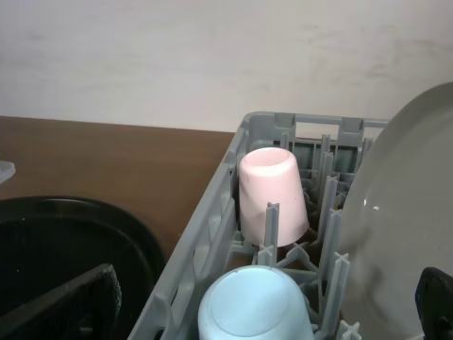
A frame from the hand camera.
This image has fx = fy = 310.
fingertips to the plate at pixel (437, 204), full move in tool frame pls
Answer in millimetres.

Move 120 millimeters right, 39 millimeters down and 112 millimeters forward.

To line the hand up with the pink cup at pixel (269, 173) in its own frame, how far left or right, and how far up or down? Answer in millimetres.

You'd move 4 millimeters right and 52 millimeters down.

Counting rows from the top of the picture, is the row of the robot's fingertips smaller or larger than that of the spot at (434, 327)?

The row number is smaller for the robot's fingertips.

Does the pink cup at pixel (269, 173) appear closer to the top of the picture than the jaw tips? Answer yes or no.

Yes.

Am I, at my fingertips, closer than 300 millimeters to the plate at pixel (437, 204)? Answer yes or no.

Yes.

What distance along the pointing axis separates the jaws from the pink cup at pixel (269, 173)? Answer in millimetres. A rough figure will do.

About 189 millimeters along the axis.

